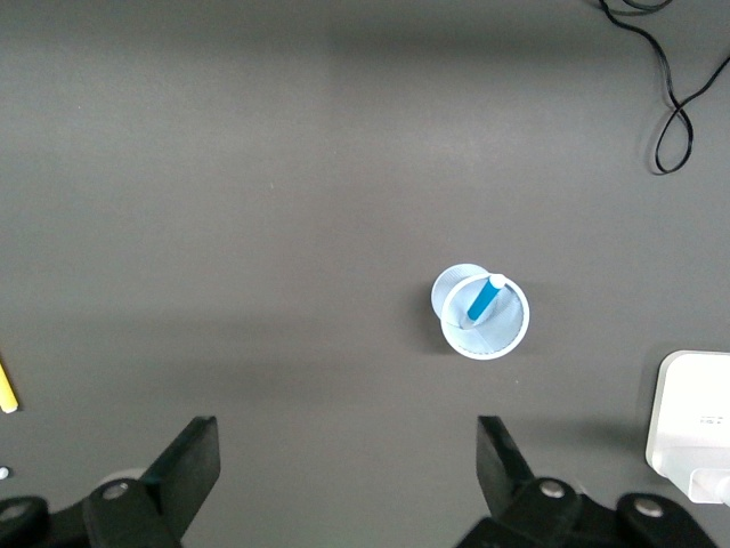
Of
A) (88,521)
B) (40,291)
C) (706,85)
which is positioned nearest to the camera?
(88,521)

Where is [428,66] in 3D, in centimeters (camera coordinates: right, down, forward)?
(6.9, -23.9, 50.3)

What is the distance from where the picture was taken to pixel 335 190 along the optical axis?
20.75 inches

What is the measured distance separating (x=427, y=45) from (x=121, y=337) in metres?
0.516

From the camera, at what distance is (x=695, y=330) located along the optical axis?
0.550 m

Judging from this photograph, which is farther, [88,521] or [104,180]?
[104,180]

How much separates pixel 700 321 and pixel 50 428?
85.5cm

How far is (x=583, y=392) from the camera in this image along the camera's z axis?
566mm

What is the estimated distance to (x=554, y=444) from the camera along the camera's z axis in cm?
57.9

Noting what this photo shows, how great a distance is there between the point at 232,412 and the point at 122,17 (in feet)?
1.608

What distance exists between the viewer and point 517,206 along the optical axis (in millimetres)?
528

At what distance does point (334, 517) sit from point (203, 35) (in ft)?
2.067

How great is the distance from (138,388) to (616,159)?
0.660 m

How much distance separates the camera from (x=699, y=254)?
0.534 metres

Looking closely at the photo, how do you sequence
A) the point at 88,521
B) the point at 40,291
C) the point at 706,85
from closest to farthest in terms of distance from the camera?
the point at 88,521 < the point at 706,85 < the point at 40,291

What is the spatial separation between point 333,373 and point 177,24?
452mm

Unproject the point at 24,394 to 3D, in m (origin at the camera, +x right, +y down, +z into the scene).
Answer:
(-0.453, 0.157, 0.576)

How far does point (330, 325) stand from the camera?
21.86 inches

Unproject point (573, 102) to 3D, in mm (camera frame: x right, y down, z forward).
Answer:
(237, -201, 507)

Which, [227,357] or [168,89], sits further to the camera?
[227,357]

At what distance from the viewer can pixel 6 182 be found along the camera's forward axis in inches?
20.86

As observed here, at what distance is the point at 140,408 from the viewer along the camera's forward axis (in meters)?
0.577
